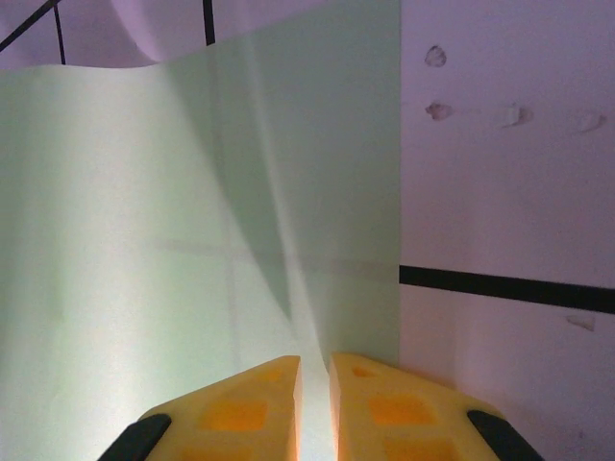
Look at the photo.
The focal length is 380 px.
In the gripper's own coordinates, how far up or down is the paper located at x=145, y=212 from its approach axis? Measure in mm. Just the number. Positive means up. -> +17
From where this photo was taken, how far away is the paper located at x=145, y=212? Measure in mm. Just the number. -> 139
left or right of the jaws: the paper located at x=145, y=212 -> left
